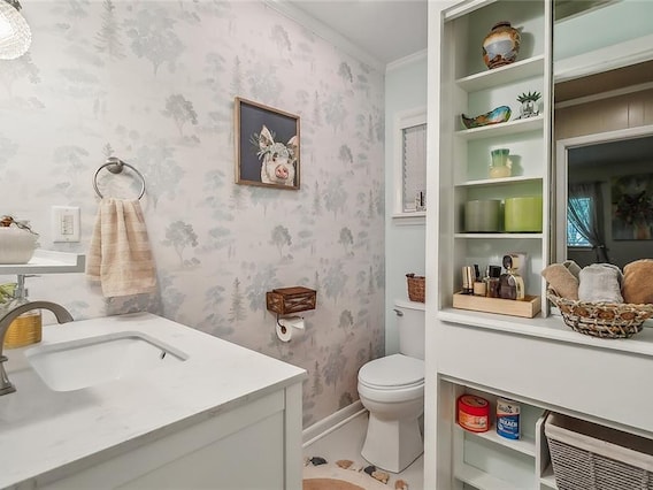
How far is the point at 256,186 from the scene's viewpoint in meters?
1.76

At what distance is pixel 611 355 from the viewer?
1.08 meters

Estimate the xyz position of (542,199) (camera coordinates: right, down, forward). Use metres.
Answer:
(0.91, -0.19, 1.44)

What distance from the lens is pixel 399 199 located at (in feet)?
8.04

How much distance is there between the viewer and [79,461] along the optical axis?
0.50 m

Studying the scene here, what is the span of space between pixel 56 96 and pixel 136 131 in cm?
25

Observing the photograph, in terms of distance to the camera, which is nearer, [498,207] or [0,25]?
[0,25]

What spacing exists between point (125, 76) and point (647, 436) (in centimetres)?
216

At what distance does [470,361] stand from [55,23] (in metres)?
1.94

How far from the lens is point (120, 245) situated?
48.3 inches

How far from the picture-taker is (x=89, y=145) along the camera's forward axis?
1.25 metres

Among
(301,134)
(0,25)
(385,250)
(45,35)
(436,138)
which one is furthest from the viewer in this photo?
(385,250)

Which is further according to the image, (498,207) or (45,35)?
(498,207)

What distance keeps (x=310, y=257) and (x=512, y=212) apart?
3.52 feet

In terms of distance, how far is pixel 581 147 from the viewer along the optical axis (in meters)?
1.35

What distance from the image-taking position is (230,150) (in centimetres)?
165

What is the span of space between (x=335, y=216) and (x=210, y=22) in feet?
3.86

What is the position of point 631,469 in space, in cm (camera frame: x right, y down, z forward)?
(96, 70, 107)

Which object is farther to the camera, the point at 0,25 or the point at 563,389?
the point at 563,389

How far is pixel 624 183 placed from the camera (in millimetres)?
1268

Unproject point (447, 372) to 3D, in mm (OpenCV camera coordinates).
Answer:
(516, 539, 1455)

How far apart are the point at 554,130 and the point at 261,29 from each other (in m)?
1.46

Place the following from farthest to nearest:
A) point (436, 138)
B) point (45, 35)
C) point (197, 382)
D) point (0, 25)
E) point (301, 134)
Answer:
1. point (301, 134)
2. point (436, 138)
3. point (45, 35)
4. point (0, 25)
5. point (197, 382)
